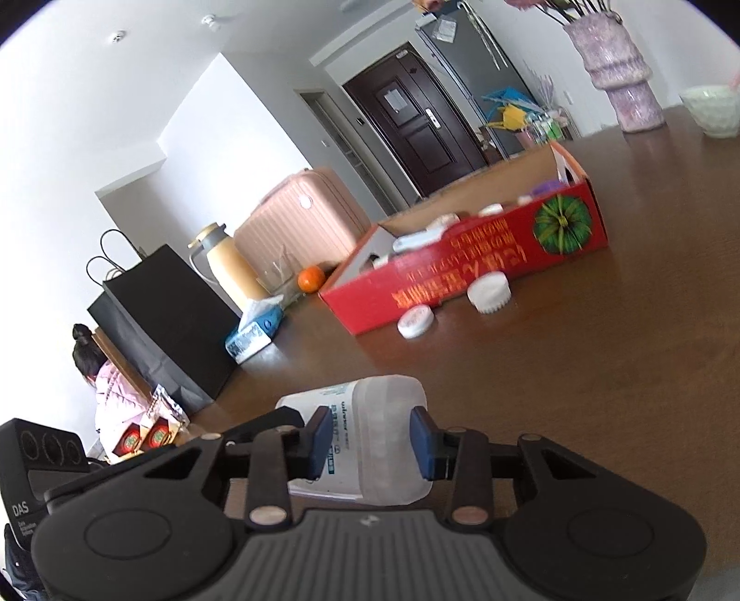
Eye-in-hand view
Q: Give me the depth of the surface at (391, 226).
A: Around 21.9 in.
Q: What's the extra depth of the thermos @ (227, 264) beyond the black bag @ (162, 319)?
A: The thermos @ (227, 264) is farther by 12.2 in.
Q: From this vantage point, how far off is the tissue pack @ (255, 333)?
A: It's about 25.7 in away.
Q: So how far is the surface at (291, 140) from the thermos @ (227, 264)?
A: My estimate is 89.9 in.
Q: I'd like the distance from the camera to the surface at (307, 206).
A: Maybe 28.1 in.
